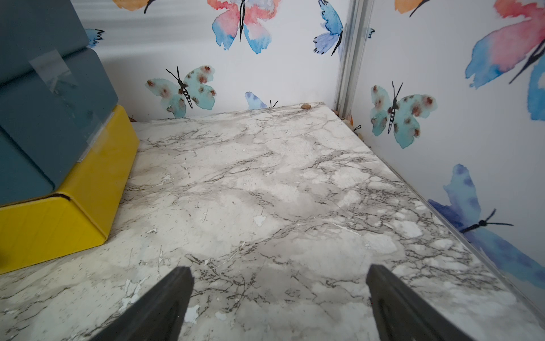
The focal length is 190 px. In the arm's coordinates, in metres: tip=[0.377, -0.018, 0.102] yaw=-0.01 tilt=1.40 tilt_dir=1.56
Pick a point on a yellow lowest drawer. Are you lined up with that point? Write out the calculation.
Yellow lowest drawer: at (52, 226)
Spot straight below the gripper: (275, 340)
Offset right in the image ~ -0.206 m
Offset up in the image ~ 0.063 m
Image right, in the arm's axes = (cos(yaw), sin(yaw)) = (cos(-0.01), sin(-0.01)) = (1.000, -0.010)
Image up, in the arm's axes = (-sin(yaw), cos(yaw)) = (0.010, 1.000)
Move = offset right * image right + offset up * image up = -0.206 * (1.000, -0.010) + 0.063 * (0.010, 1.000) = (-0.205, 0.065) m
Target = tip + move = (0.377, -0.018) + (-0.205, 0.065) = (0.172, 0.047) m
Length of the move = sqrt((-0.205)**2 + 0.065**2) = 0.215 m
Lined up (within 0.02 m)? 0.215 >= 0.02, so no
